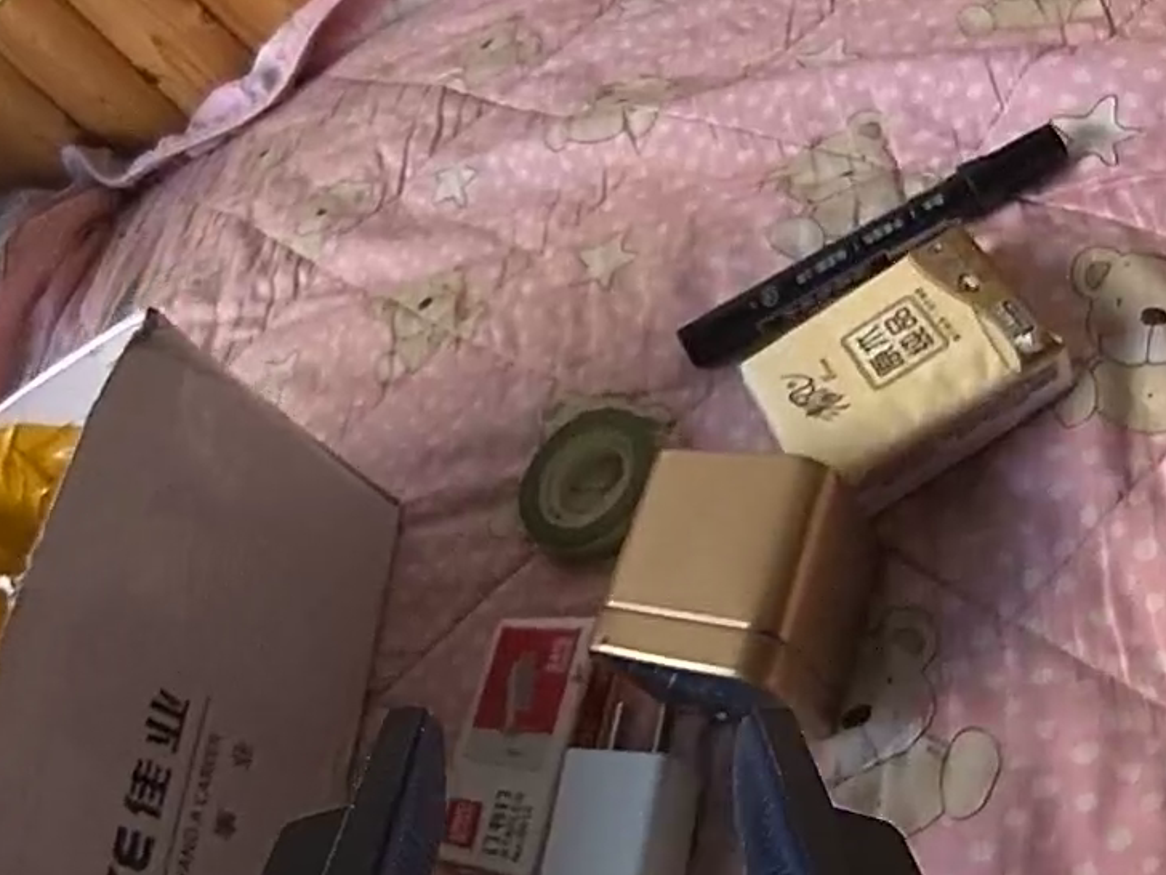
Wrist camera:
Estimate the gold box located at x=743, y=577's real width, not how big it looks in the image.
5.6 centimetres
Looking at this photo, what's the depth of the gold box located at x=743, y=577?
20.3 centimetres
From the camera, how far is the black marker located at x=929, y=209?
27.0 centimetres
